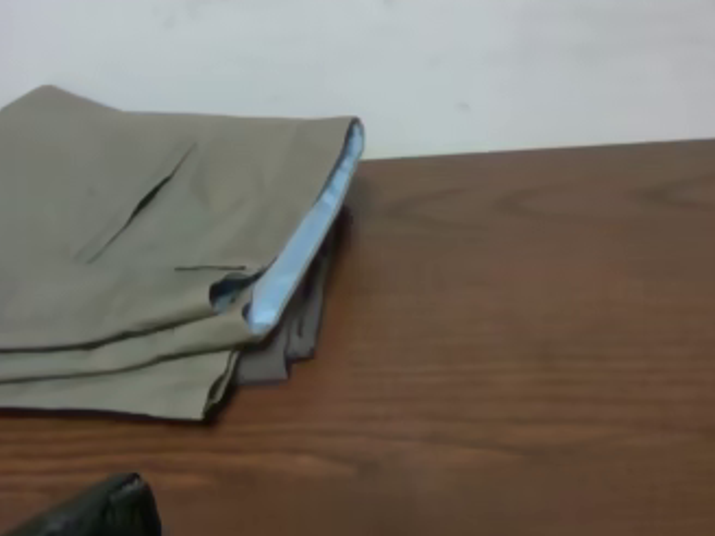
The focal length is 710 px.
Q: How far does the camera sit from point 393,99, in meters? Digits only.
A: 0.588
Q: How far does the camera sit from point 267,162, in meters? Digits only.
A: 0.483
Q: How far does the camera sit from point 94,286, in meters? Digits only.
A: 0.417
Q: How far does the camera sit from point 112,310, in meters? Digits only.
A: 0.396
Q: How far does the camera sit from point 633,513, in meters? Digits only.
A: 0.281
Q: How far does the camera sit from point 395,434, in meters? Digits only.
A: 0.343
